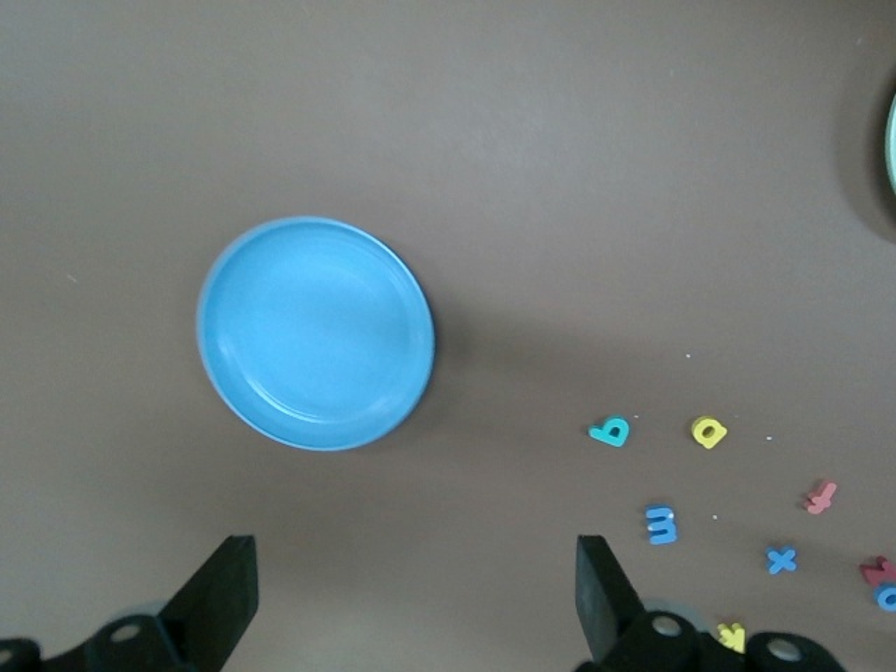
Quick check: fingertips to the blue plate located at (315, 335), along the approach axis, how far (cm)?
Close to 30.4 cm.
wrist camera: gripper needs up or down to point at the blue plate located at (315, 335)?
Camera frame says up.
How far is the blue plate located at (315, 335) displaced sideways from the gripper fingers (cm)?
Approximately 10.7 cm to the left.
